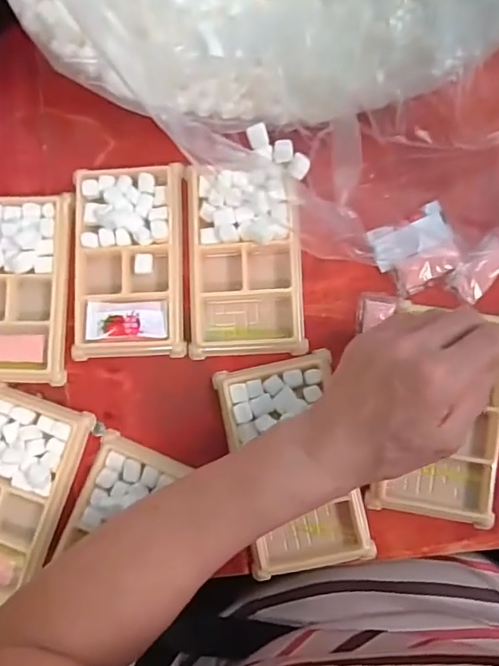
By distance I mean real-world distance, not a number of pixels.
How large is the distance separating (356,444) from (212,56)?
9.81 inches

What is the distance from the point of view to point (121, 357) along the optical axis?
375 millimetres

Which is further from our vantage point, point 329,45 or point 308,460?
point 329,45

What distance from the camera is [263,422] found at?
1.153 feet

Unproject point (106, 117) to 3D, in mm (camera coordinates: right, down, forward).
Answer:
(-106, -158, 401)

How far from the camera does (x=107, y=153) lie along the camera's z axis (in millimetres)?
399

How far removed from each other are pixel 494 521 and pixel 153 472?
0.226 metres

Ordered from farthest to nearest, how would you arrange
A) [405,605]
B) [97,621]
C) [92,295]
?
[92,295] → [405,605] → [97,621]

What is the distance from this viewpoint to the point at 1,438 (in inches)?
14.11

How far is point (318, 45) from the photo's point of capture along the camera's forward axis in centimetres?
35.5

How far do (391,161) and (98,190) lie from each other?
20.6cm

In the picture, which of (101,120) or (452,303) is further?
(101,120)

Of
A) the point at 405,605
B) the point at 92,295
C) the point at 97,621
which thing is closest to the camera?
the point at 97,621

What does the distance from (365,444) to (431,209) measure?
0.598 feet

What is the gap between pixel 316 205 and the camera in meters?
0.366

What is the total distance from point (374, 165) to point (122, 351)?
21.7cm

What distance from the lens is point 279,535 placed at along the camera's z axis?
1.142ft

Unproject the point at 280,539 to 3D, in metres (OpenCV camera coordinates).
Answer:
(0.021, 0.138, 0.348)

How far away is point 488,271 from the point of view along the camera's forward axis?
364 millimetres

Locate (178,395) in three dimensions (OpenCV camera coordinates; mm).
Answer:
(-50, 44, 367)

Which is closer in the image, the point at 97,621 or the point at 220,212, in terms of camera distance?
the point at 97,621

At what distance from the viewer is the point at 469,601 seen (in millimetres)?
340

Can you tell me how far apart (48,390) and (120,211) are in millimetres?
137
